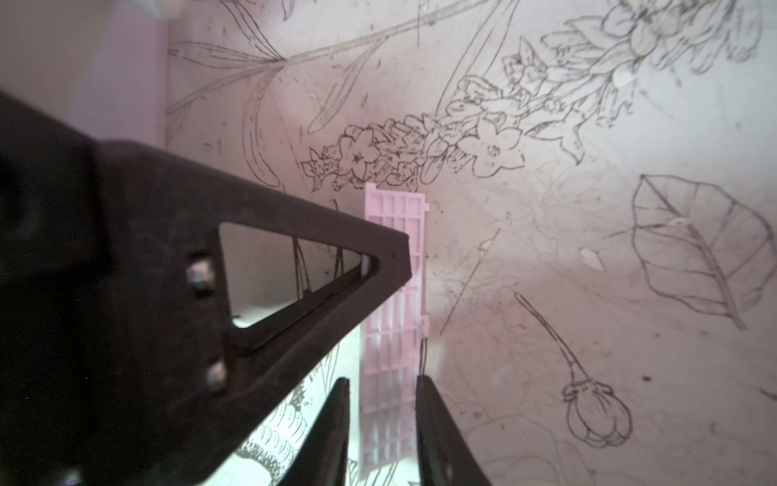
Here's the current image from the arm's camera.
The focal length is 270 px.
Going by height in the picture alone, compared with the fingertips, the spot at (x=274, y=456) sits lower.
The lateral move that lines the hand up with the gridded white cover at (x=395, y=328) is 0.4 centimetres right.
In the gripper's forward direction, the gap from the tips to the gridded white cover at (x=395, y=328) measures 1.3 centimetres.
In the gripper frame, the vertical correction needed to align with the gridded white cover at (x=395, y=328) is 1.6 centimetres up.
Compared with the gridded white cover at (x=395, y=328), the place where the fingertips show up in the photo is lower.
